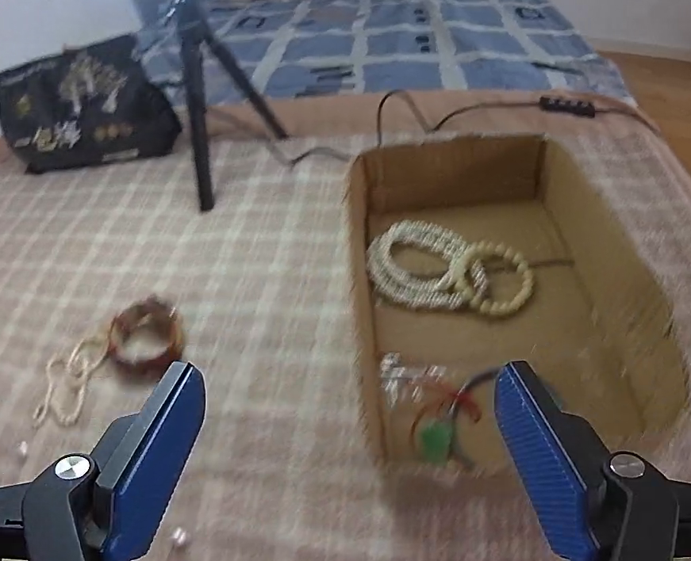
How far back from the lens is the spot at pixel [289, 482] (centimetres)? Approximately 25.7cm
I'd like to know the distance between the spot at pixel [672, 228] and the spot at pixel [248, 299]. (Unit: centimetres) Approximately 35.2cm
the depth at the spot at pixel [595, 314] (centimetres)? Approximately 30.3cm
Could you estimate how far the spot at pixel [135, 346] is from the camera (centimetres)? Approximately 33.5cm
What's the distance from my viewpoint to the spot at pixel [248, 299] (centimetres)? Approximately 35.6cm
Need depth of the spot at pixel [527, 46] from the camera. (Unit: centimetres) Approximately 70.2cm
